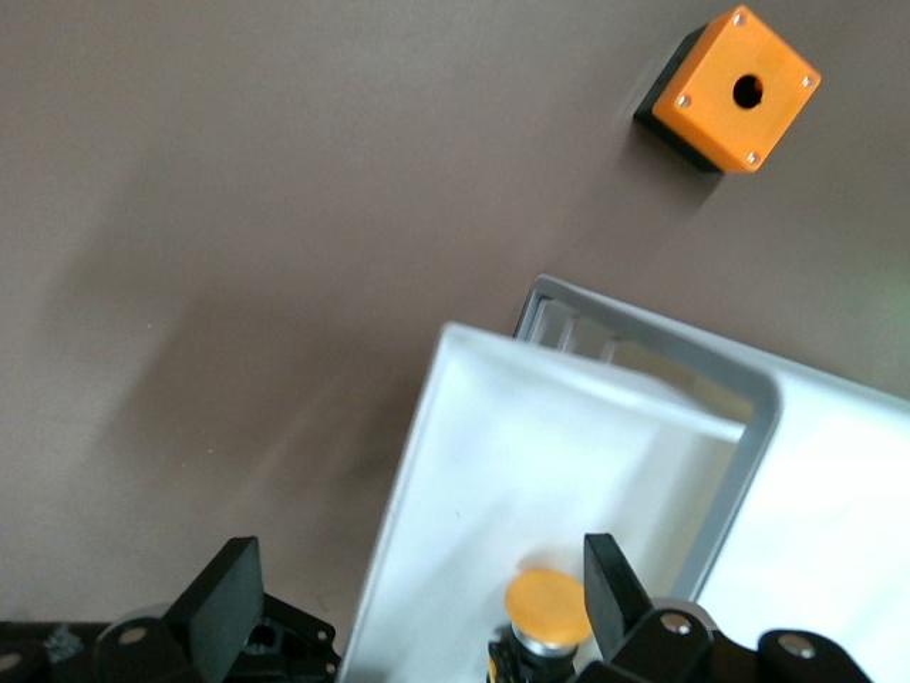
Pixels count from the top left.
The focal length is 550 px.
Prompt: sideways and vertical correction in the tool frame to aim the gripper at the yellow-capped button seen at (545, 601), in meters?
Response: right by 0.048 m, down by 0.056 m

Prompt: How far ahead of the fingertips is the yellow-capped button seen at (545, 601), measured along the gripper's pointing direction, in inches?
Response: around 2.4 in

